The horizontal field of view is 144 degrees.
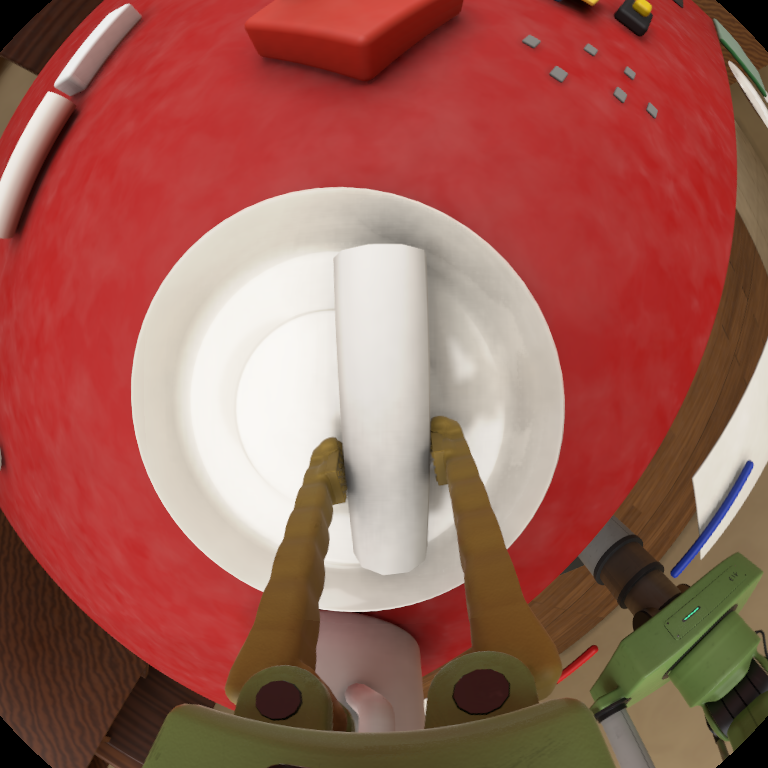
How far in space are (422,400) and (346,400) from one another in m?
0.033

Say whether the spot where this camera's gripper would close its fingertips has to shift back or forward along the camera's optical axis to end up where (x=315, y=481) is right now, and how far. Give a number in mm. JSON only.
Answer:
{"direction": "back", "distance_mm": 39}

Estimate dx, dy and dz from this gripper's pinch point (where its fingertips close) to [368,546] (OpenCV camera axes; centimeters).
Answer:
(-1.0, 4.7, -2.8)

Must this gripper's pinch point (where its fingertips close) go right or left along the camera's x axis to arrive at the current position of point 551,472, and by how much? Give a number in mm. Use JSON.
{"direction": "right", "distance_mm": 92}

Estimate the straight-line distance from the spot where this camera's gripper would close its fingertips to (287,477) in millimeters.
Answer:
81

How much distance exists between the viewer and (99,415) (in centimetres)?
20.3

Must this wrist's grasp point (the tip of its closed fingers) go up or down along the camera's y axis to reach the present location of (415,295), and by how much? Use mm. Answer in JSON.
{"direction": "up", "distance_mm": 74}

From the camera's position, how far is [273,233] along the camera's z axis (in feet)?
0.475

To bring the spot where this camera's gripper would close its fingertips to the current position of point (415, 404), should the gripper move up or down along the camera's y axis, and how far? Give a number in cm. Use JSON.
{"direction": "up", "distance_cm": 2.8}

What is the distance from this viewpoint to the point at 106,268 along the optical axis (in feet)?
0.583

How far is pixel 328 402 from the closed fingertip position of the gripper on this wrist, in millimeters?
49

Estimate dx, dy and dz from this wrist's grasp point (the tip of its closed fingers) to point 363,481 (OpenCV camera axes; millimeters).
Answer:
(-12, 8, -34)

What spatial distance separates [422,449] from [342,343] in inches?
2.34

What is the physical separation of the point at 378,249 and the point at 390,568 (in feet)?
0.502

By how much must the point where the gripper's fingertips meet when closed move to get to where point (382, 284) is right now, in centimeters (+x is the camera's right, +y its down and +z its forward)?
(-0.3, -7.6, -5.2)

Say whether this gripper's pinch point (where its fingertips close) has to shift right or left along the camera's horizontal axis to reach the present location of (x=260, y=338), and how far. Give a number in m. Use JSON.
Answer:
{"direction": "left", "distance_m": 0.080}

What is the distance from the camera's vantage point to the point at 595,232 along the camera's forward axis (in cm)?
17.1

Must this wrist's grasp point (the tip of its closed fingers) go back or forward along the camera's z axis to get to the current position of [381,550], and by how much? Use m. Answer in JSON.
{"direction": "back", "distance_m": 0.032}

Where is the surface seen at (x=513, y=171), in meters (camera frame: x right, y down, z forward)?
(0.091, -0.149, 0.165)

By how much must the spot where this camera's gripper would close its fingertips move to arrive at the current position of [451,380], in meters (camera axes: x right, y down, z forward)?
(0.039, -0.039, 0.013)
